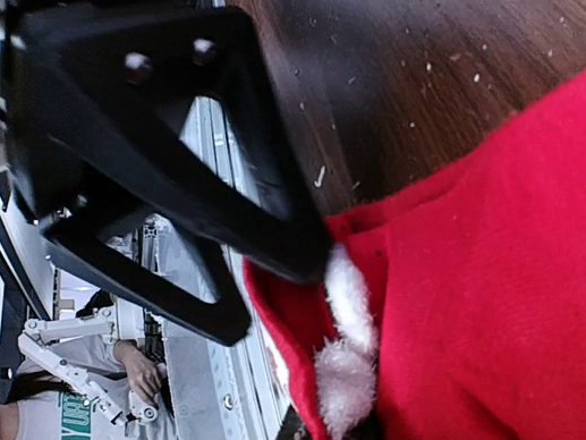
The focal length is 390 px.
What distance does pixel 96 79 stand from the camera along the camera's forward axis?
68 mm

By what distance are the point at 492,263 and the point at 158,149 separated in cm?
6.6

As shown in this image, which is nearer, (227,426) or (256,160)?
(256,160)

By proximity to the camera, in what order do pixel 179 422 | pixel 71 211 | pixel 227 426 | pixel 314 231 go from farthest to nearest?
pixel 179 422 > pixel 227 426 > pixel 71 211 > pixel 314 231

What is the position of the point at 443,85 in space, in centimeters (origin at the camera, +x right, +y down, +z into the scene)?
(3.1, -2.8, 7.3)

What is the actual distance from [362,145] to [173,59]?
0.055 meters

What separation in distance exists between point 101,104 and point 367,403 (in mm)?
82

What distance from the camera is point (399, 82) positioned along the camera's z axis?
0.086 metres

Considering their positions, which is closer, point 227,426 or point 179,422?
point 227,426

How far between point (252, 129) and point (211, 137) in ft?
0.561

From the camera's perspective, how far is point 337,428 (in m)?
0.069

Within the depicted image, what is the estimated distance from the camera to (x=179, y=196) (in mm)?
78

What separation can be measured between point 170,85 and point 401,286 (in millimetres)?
74

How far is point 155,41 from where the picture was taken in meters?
0.081

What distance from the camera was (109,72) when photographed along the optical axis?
0.071 meters

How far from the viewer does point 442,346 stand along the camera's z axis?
6.4 centimetres

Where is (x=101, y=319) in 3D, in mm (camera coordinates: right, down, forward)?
(-488, 252, 878)

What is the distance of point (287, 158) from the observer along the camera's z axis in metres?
0.099

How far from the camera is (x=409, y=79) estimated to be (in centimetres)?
8.3

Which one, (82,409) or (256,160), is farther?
(82,409)

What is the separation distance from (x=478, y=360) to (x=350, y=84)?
8.2cm

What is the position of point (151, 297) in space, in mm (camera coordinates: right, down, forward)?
(-45, 25, 116)

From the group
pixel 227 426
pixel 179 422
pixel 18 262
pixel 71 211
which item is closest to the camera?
pixel 71 211
